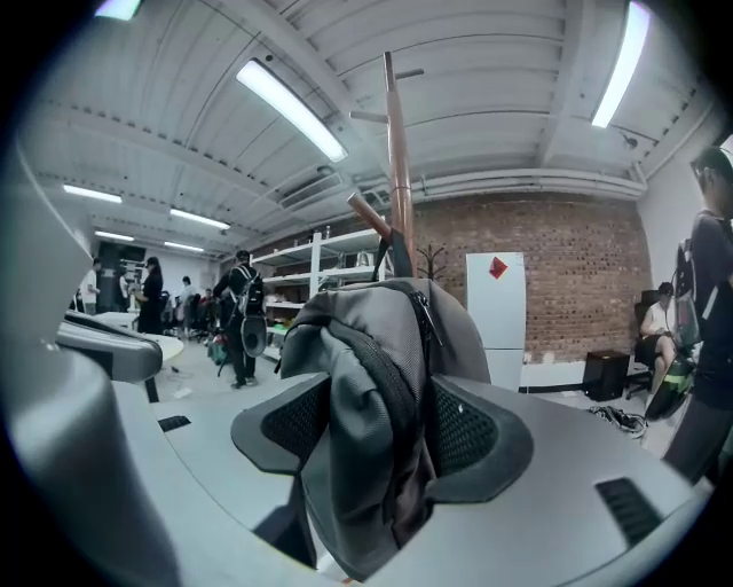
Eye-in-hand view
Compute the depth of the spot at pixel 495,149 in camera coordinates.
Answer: 1.41 metres.
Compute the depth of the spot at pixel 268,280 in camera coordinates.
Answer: 2.65 metres.
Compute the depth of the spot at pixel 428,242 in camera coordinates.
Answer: 2.11 metres.
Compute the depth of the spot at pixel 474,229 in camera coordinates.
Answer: 1.86 metres.
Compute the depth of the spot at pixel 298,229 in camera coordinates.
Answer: 3.22 metres.
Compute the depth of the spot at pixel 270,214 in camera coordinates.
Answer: 3.09 metres.
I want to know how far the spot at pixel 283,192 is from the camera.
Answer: 2.40 metres.
